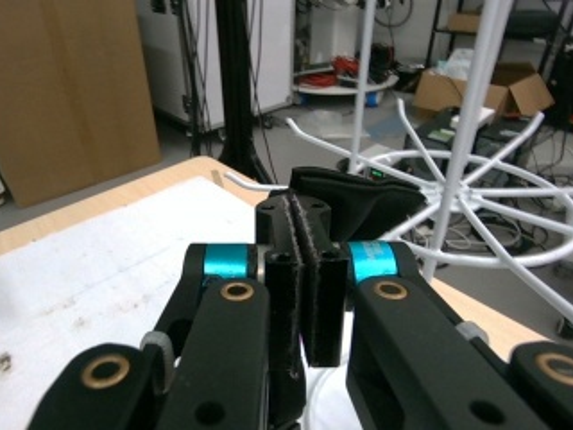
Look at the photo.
I need to know which of the surface at [9, 49] and the surface at [33, 343] is farther from the camera. surface at [9, 49]
Camera-to-surface at [473, 282] range? Measure in feet. 4.7
Compare the depth of the surface at [403, 99] and the surface at [43, 330]; which is closer to the camera? surface at [43, 330]
Camera distance of the surface at [11, 58]? Measure in feet. 4.7
how far away is the surface at [256, 291] from the camera in this shot
Measure in feet. 0.2
Now find how far the surface at [256, 291] is from the surface at [11, 58]. Measure in feet. 6.1
I'd like to know the distance between the surface at [33, 343] and the surface at [9, 49]. Measure in feet. 5.2
